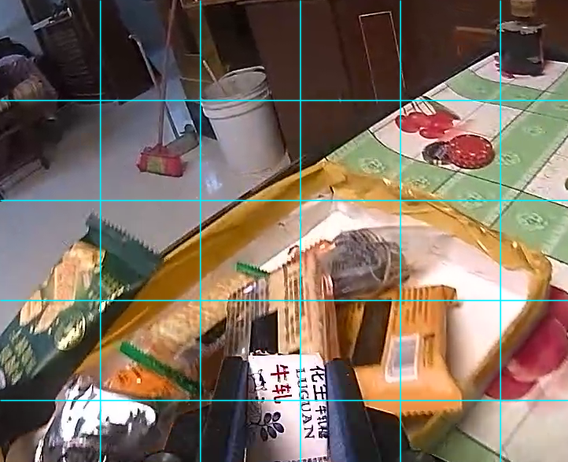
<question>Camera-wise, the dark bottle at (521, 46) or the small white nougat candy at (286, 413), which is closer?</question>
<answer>The small white nougat candy, it seems.</answer>
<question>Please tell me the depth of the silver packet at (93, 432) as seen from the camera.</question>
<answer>I'd estimate 215 millimetres.</answer>
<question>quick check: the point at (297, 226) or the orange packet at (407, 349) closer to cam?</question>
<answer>The orange packet at (407, 349), it seems.</answer>
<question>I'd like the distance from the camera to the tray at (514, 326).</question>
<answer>Roughly 205 millimetres.</answer>
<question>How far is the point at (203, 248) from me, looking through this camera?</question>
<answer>314 millimetres, roughly.</answer>
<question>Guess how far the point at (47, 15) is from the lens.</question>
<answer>The camera is 3992 millimetres from the point at (47, 15).</answer>
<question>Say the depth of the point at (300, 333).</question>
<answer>206 millimetres from the camera.</answer>
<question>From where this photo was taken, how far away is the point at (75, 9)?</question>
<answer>About 3200 millimetres.</answer>
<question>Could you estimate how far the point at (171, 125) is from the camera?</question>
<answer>2355 millimetres from the camera.</answer>
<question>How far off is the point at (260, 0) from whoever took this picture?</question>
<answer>Depth: 1520 millimetres.</answer>
